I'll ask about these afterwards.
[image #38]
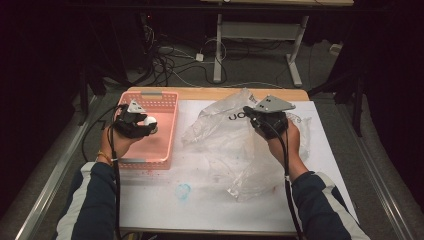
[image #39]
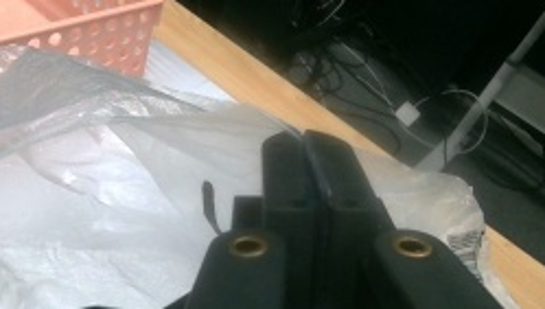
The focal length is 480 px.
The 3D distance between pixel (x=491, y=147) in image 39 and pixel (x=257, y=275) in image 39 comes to one hundred ninety-two centimetres.
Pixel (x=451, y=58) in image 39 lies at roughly one hundred sixty-six centimetres from the camera.
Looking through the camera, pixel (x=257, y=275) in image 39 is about seven centimetres away.
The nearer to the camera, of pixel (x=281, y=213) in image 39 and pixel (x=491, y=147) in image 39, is pixel (x=281, y=213) in image 39.
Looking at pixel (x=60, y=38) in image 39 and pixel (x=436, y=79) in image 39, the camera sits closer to pixel (x=60, y=38) in image 39.
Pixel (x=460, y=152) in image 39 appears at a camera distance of one hundred sixty centimetres.
